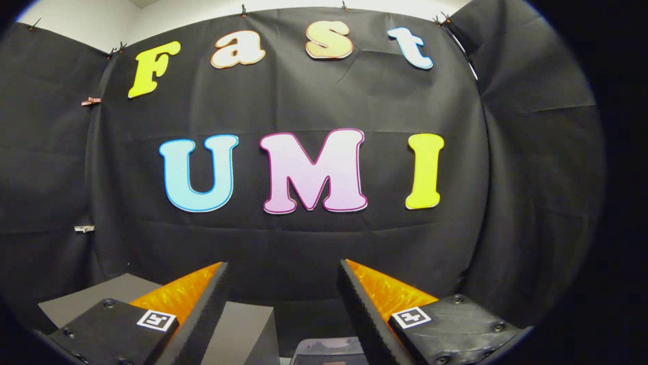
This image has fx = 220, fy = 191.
What distance is pixel [235, 32] from the camera at? (Unit: mm) ~715 millimeters
Give me the range from the camera to pixel [118, 227]. (Unit: mm) ~662 millimeters
Could you check if the black cloth wall at [286, 243] is closer to the camera than 1000 millimeters? Yes
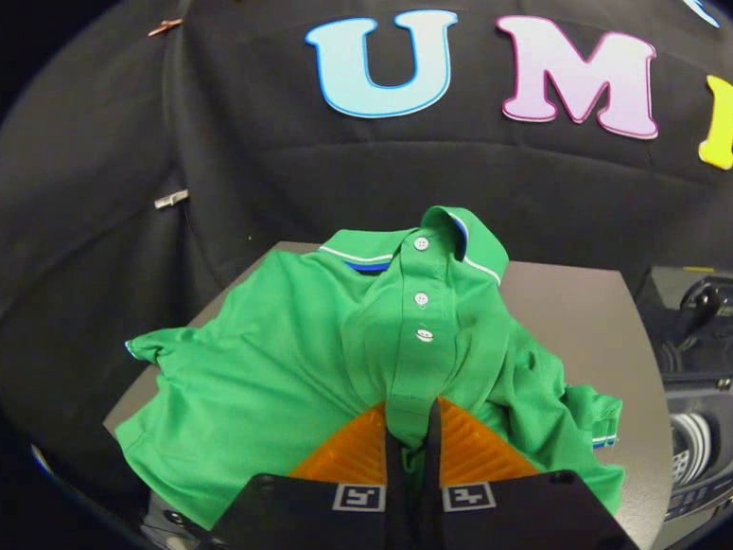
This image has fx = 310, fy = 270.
What distance is pixel [631, 91] from the camera at? (Unit: mm) ~347 millimeters
Give me the range from the camera to pixel [308, 212]. (Unit: mm) ~794 millimeters
Could you check if pixel [243, 257] is closer to the camera than 2000 millimeters? Yes
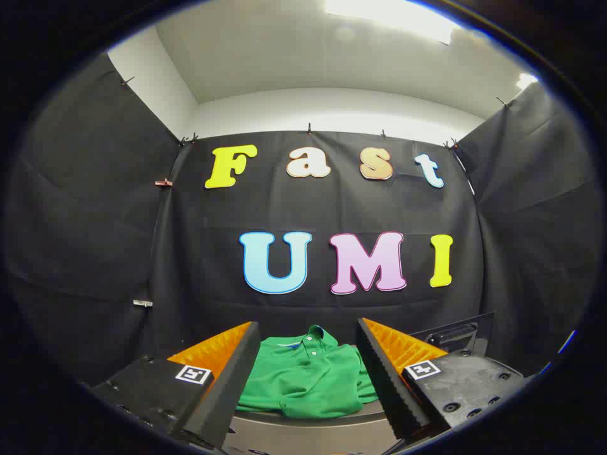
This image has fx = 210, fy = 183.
What distance is pixel [410, 137] from the camera at? (Unit: mm) ~1302 millimeters
Give me the range from the camera to pixel [301, 295]. (Unit: mm) ~831 millimeters
Could you check if pixel [241, 275] is closer to the camera than 400 millimeters? No
